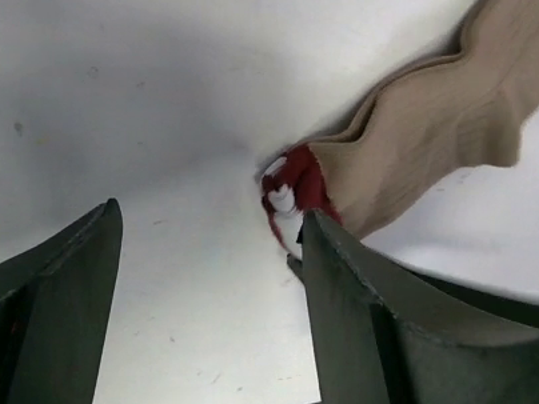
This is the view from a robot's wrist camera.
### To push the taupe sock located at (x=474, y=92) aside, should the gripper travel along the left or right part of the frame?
right

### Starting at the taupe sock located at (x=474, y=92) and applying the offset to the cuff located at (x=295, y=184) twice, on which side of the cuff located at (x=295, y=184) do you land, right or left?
left

